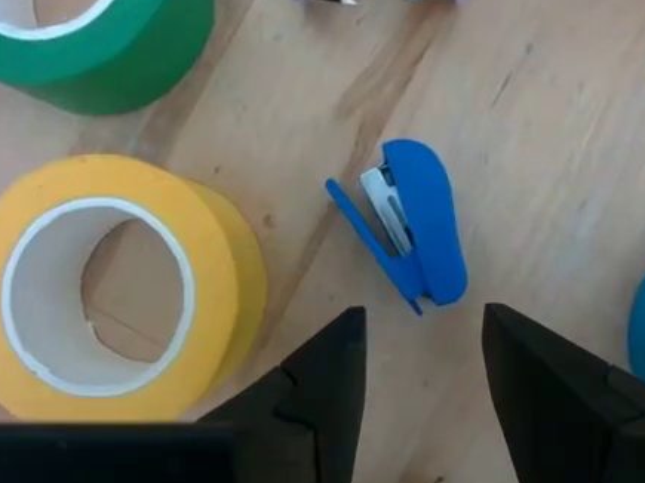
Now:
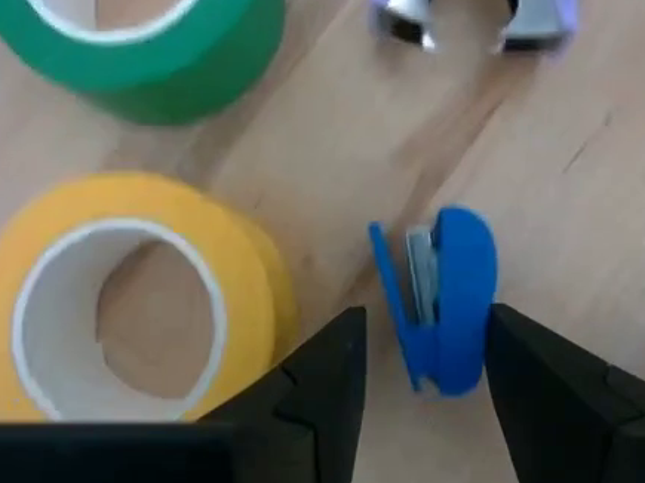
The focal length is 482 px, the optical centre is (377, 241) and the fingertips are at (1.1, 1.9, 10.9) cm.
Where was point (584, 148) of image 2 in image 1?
[511, 77]
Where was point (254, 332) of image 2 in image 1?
[220, 296]
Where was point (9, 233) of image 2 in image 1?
out of view
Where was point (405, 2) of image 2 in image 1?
out of view
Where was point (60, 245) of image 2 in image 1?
[32, 230]
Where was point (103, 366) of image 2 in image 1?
[95, 342]
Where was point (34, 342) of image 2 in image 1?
[26, 326]
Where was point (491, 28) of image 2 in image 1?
out of view
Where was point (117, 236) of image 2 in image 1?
[85, 216]
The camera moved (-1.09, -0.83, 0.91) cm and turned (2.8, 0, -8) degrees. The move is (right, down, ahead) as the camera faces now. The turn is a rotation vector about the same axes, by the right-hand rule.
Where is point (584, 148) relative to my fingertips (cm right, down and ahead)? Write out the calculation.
Match in image 1: (511, 77)
Lens distortion: small
Without the rotation = (511, 77) rotated by (-2.8, 0, 8) degrees = (529, 123)
Parallax in x = 529 - 584 = -55 px
Pixels from centre = 529 - 377 = 152 px
Depth = (focal length * move right - pixels from centre * move ahead) / parallax = (482 * (-1.09) - 152 * 0.91) / (-55) = (-525.38 - 138.32) / (-55) = -663.7 / (-55) = 12.1 cm
Right of the camera = (x - centre x) * depth / focal length = (584 - 377) * 12.1 / 482 = 5.2 cm
Down from the camera = (y - centre y) * depth / focal length = (148 - 241) * 12.1 / 482 = -2.3 cm
Offset = (right, down, depth) - fingertips = (5.2, -2.3, 12.1) - (1.1, 1.9, 10.9) = (4.1, -4.2, 1.2) cm
Between the fingers? no
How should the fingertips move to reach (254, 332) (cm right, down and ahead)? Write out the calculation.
Match in image 1: (220, 296)
Lens distortion: small
Without the rotation = (220, 296) rotated by (-2.8, 0, 8) degrees = (211, 297)
Parallax in x = 211 - 254 = -43 px
Pixels from centre = 211 - 377 = -166 px
Depth = (focal length * move right - pixels from centre * move ahead) / parallax = (482 * (-1.09) - (-166) * 0.91) / (-43) = (-525.38 - (-151.06)) / (-43) = -374.32 / (-43) = 8.7 cm
Right of the camera = (x - centre x) * depth / focal length = (254 - 377) * 8.7 / 482 = -2.2 cm
Down from the camera = (y - centre y) * depth / focal length = (332 - 241) * 8.7 / 482 = 1.6 cm
Offset = (right, down, depth) - fingertips = (-2.2, 1.6, 8.7) - (1.1, 1.9, 10.9) = (-3.3, -0.3, -2.2) cm
Between the fingers? maybe
